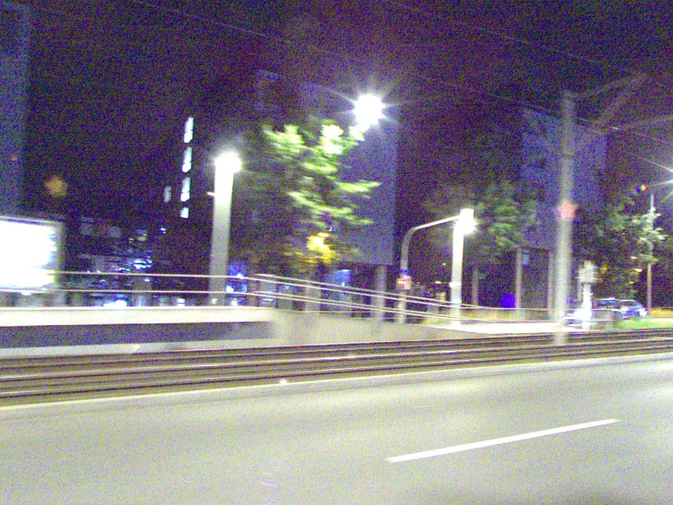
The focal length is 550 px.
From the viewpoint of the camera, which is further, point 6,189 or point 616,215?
point 616,215

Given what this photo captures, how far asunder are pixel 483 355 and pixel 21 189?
1657 inches

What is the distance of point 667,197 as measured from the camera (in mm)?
57090

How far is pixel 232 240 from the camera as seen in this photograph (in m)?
30.8

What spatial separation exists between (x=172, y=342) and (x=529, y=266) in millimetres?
52771

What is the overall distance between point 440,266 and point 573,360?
58434 mm

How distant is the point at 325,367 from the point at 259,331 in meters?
6.69

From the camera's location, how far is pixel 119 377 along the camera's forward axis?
28.6 feet

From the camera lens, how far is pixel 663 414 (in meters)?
6.68

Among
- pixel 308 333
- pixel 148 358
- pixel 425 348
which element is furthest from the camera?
pixel 308 333

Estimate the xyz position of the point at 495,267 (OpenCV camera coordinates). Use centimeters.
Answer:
(1754, 162, 6125)

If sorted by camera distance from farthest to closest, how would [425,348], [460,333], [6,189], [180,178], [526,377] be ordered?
[180,178], [6,189], [460,333], [425,348], [526,377]

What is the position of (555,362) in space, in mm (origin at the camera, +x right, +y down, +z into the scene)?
(4304, 2094, 10817)

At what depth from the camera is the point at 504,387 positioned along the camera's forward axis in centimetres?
806

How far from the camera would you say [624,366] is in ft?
34.7

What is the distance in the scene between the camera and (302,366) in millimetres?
10398

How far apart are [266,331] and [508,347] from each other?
664 cm

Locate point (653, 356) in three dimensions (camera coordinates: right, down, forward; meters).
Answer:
(6.93, 2.20, 12.11)

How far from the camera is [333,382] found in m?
8.03

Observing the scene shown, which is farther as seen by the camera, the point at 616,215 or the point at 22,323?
the point at 616,215

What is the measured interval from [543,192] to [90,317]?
56727 mm

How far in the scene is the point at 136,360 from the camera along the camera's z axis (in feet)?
35.9

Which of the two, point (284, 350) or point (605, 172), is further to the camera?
point (605, 172)
